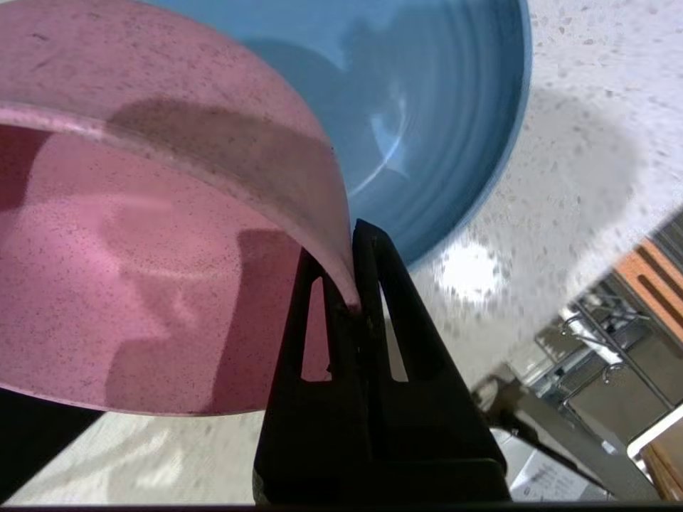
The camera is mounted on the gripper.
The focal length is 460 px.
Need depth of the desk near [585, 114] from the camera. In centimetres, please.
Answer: ~21.0 cm
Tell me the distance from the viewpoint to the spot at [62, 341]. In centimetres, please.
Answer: ~16.1 cm
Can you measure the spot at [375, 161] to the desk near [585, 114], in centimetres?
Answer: ~9.3 cm
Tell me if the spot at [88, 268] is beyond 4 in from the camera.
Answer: yep
